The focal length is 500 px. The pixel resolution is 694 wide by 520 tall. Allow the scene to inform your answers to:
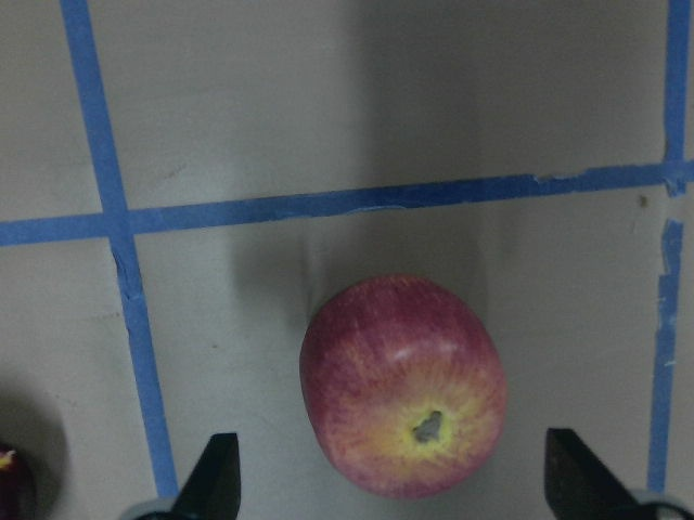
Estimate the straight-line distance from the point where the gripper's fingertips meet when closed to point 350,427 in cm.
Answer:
1.3

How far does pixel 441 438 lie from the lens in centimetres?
16.8

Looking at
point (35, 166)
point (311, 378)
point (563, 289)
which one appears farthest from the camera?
point (563, 289)

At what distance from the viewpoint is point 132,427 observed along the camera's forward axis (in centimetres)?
22.6

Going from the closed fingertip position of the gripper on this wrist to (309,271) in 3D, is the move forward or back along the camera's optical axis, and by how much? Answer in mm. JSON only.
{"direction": "forward", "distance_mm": 55}

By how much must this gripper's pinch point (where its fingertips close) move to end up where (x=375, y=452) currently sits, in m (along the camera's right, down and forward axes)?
(-0.004, 0.006, 0.006)

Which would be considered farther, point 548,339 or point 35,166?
point 548,339

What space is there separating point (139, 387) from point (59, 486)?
0.063m

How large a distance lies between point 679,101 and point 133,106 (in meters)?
0.223

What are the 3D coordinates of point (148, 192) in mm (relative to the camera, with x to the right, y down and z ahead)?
(-81, -28, 203)

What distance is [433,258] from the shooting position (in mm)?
218

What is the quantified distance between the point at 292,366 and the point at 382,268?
2.36 inches

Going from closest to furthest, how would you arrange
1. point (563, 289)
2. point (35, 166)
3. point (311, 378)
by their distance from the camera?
point (311, 378)
point (35, 166)
point (563, 289)

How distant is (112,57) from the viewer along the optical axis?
0.626 ft

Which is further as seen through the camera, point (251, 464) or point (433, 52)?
point (251, 464)

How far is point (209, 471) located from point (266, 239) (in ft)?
0.349

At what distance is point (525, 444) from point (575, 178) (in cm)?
12.8

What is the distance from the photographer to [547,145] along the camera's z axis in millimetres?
211

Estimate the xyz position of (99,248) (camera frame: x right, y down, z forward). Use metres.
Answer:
(-0.103, -0.006, 0.207)

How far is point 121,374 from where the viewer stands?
0.219 meters

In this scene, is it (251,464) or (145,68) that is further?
(251,464)

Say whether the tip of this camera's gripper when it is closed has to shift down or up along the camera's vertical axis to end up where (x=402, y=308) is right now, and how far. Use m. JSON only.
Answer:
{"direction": "up", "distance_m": 0.041}

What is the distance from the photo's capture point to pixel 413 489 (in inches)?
6.76

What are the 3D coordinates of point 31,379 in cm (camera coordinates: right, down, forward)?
(-13.8, 5.1, 21.7)

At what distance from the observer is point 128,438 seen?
227 mm

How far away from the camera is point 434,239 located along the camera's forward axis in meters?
0.217

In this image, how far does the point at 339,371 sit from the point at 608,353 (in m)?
0.143
